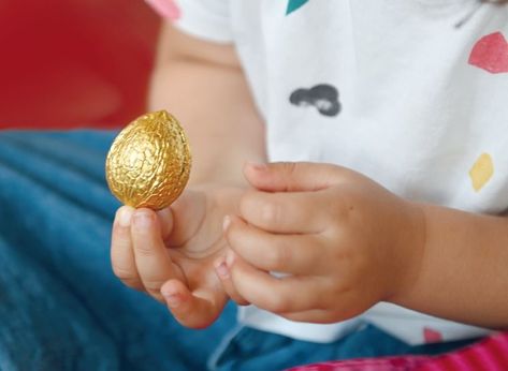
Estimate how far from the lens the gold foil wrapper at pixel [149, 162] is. It's 50.1 centimeters away.
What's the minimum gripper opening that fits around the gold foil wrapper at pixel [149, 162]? 3.4 centimeters, roughly.
